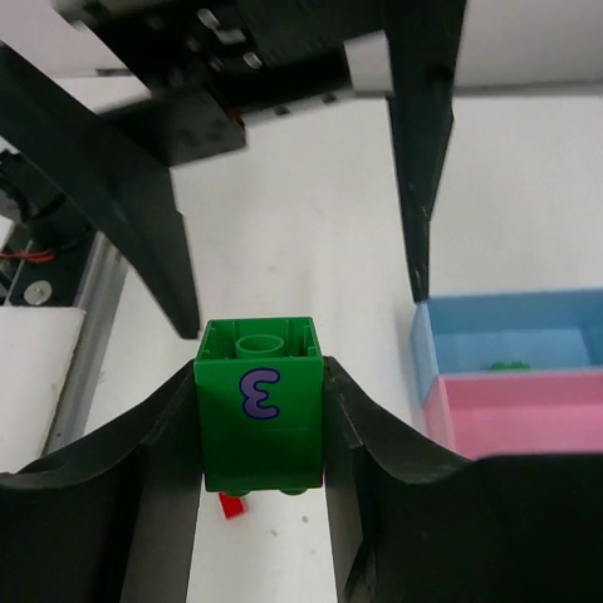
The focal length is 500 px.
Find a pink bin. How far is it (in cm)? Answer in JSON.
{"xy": [597, 411], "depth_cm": 42.5}
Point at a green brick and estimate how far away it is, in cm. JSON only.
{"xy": [259, 367], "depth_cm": 12.4}
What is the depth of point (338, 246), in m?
0.542
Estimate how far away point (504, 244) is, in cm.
52.7
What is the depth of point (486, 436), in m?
0.423
